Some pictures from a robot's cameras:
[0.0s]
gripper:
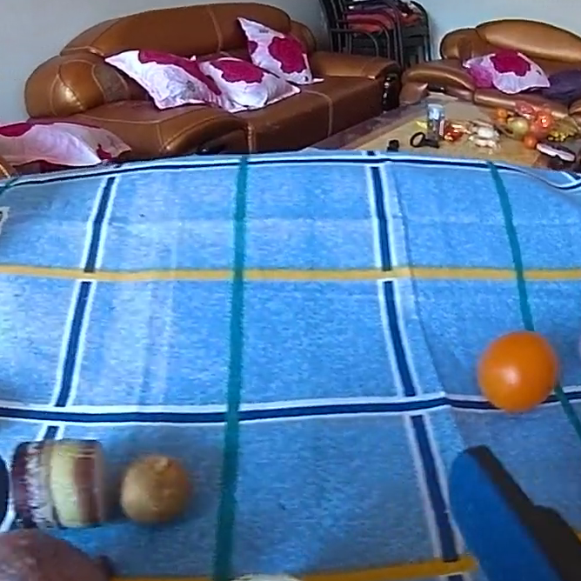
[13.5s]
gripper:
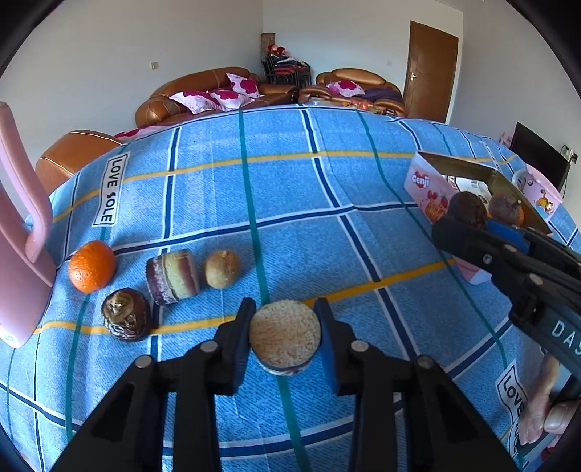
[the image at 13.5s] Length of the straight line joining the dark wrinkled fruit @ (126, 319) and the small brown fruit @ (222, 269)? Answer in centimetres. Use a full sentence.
The real-world distance between the dark wrinkled fruit @ (126, 319) and the small brown fruit @ (222, 269) is approximately 7.3 centimetres.
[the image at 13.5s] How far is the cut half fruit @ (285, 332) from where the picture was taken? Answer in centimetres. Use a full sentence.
The image puts the cut half fruit @ (285, 332) at a depth of 9.4 centimetres.
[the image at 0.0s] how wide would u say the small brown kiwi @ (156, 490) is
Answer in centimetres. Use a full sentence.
To fit around the small brown kiwi @ (156, 490), the fingers should spread 2.6 centimetres.
